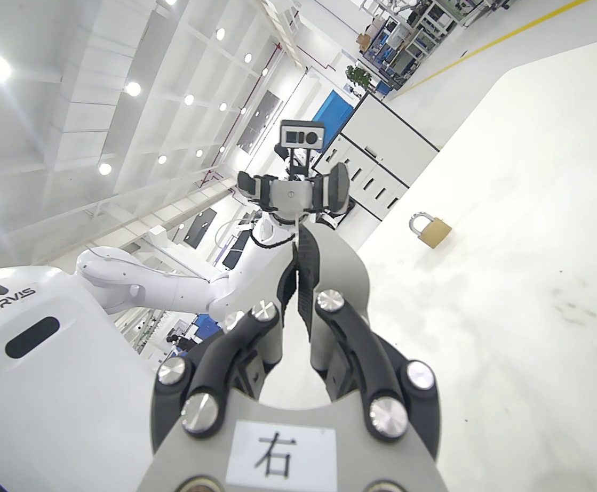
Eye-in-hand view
Depth check: which is nearer the camera, the spot at <33, 8> or the brass padlock located at <434, 229>? Use a full sentence. Answer: Measured from the camera, the closer of the spot at <33, 8> and the brass padlock located at <434, 229> is the brass padlock located at <434, 229>.
Need depth of the spot at <279, 314> from the camera. (in meters) Use a full sentence. Answer: In this image, the depth of the spot at <279, 314> is roughly 0.09 m.
Say the depth of the spot at <172, 163>. (in meters) Use a full sentence. Answer: From the lens, the spot at <172, 163> is about 4.88 m away.
